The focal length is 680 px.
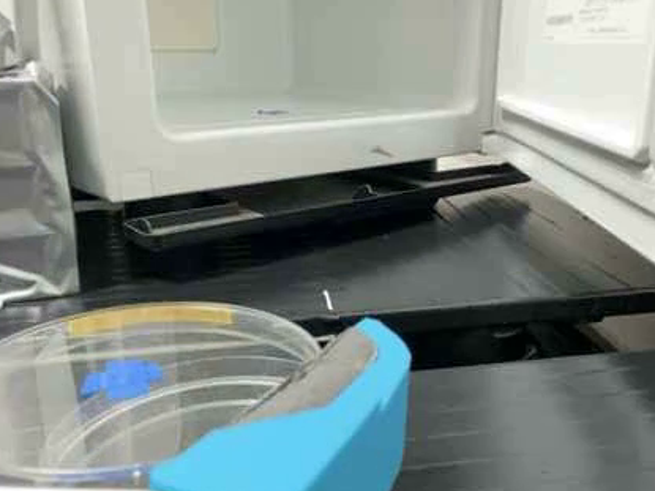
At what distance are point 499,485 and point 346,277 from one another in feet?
0.669

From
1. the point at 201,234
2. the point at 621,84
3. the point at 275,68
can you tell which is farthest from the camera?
the point at 275,68

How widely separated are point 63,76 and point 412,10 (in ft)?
1.012

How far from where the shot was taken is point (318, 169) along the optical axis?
1.570ft

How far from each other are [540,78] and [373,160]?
13.1 centimetres

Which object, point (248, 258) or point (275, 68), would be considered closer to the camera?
point (248, 258)

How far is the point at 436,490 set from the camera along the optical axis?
0.637ft

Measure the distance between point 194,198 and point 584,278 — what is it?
24.1 centimetres

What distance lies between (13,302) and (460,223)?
288 millimetres

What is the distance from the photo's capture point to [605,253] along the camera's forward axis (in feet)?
1.348

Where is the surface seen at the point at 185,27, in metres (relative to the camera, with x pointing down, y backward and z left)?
(-0.214, -0.696, 0.139)

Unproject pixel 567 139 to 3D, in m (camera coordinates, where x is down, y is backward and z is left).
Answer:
(-0.059, -0.382, -0.134)

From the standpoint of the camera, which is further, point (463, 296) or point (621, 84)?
point (463, 296)

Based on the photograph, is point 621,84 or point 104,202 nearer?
point 621,84

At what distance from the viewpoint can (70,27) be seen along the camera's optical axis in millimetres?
390

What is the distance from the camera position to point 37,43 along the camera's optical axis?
442mm

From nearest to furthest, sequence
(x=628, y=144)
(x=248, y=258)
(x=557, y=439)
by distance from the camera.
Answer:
(x=557, y=439) < (x=628, y=144) < (x=248, y=258)

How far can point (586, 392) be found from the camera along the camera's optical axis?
0.243m

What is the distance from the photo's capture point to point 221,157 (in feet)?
1.420

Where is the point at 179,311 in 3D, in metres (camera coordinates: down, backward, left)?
(0.016, -0.162, 0.035)

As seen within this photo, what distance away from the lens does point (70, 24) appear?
1.277ft

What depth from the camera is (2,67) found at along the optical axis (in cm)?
40.7

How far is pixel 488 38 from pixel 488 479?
0.419 meters
